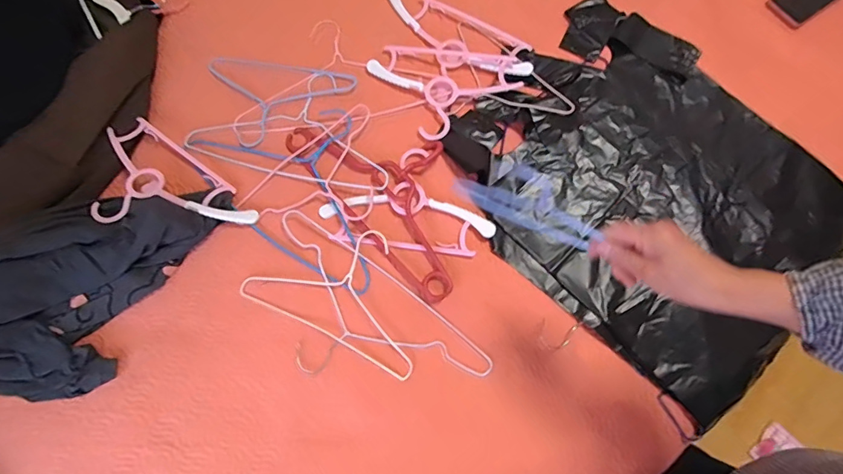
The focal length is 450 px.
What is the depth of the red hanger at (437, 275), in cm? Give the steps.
Edges: (294, 128), (453, 289)
Physical size ≈ 37.3 cm
Size in pixels = √((453 − 294)² + (289 − 128)²) = 226 px
Depth = focal length × physical size ÷ size in pixels = 450 × 37.3 ÷ 226 = 74.3 cm
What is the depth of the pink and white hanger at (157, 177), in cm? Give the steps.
Edges: (90, 212), (259, 213)
Physical size ≈ 27.3 cm
Size in pixels = √((259 − 90)² + (213 − 212)²) = 169 px
Depth = focal length × physical size ÷ size in pixels = 450 × 27.3 ÷ 169 = 72.7 cm
